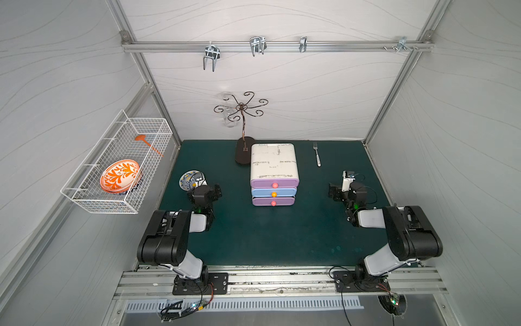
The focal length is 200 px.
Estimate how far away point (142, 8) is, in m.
0.749
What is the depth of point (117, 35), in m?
0.756
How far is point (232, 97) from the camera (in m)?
0.984
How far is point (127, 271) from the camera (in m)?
0.793
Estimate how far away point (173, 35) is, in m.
0.808
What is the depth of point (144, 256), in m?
0.449
